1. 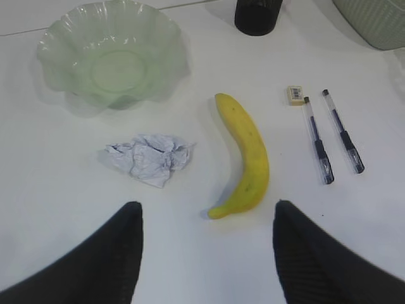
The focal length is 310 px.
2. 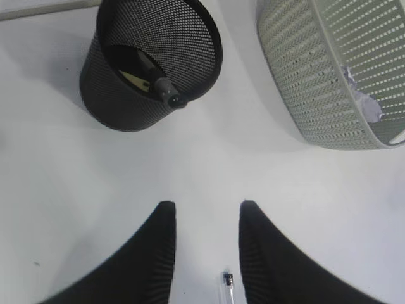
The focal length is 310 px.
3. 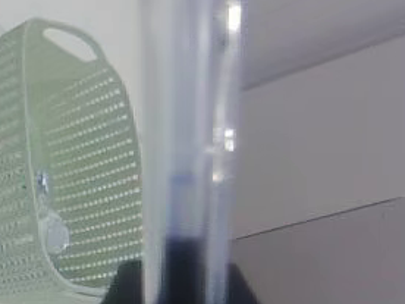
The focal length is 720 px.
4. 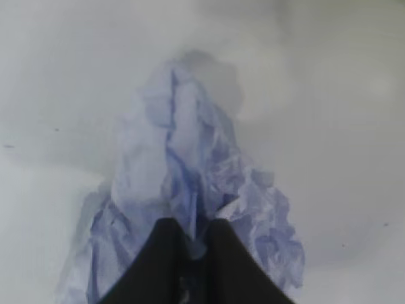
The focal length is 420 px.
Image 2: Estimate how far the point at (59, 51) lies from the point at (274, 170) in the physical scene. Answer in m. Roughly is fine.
0.24m or so.
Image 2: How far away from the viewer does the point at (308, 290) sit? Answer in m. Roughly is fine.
I'd estimate 0.07m.
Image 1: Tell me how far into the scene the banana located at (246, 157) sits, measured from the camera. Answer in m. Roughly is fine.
The depth is 0.42m.
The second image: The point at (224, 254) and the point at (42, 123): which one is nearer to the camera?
Going with the point at (42, 123).
